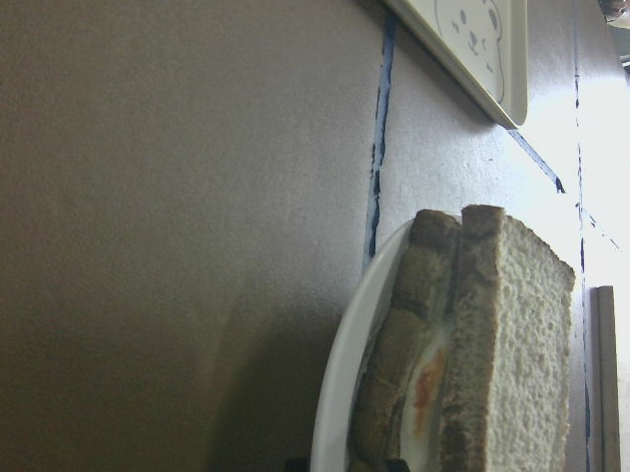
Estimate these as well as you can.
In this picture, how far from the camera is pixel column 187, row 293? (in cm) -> about 14.4 centimeters
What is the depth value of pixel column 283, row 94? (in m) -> about 0.184 meters
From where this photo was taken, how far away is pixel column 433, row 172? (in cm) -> about 27.1 centimeters
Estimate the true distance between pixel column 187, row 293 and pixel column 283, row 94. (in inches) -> about 3.5 inches
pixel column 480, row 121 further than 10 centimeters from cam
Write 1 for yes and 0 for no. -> 1
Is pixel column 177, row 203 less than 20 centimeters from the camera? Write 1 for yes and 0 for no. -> 1
